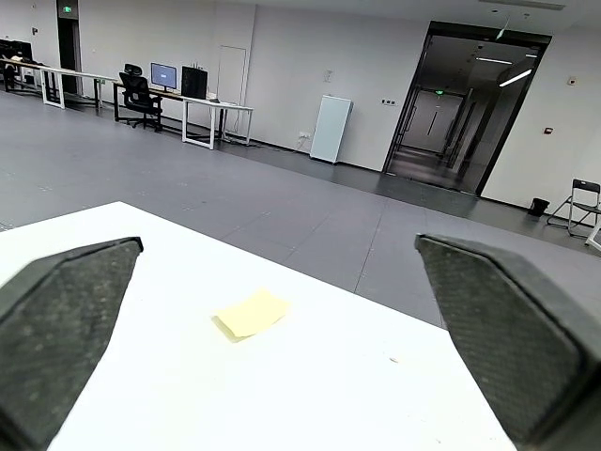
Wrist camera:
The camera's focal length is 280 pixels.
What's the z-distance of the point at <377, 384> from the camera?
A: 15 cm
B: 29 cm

B

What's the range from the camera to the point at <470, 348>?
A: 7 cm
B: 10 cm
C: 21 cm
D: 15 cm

A

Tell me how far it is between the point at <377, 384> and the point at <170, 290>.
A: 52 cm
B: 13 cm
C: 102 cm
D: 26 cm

D

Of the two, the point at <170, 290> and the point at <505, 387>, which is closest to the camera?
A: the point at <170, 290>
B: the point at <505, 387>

B

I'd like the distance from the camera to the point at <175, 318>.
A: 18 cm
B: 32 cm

B

